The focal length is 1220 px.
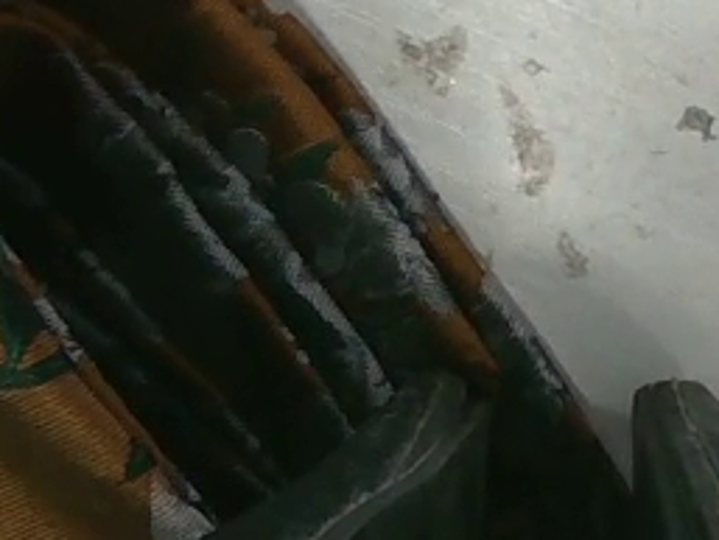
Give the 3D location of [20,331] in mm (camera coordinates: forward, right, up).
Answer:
(105, -27, -5)

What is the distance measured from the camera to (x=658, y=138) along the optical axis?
14.0cm

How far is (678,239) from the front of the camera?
0.466ft

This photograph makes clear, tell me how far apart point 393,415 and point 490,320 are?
2.7 cm

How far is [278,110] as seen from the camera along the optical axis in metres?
0.144

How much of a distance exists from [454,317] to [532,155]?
0.071ft

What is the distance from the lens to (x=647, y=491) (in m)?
0.136

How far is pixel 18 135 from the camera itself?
14.4 centimetres

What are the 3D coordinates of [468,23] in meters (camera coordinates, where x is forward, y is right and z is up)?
(0.145, 0.013, 0.029)

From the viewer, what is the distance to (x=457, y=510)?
0.426 ft

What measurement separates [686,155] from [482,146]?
25mm

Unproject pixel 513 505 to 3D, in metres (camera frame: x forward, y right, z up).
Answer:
(0.150, 0.019, -0.029)

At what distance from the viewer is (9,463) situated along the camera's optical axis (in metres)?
0.107

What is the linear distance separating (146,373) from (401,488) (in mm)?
50

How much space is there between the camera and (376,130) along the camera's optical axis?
0.150 metres

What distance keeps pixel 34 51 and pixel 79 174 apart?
0.047ft

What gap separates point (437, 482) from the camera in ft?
0.391
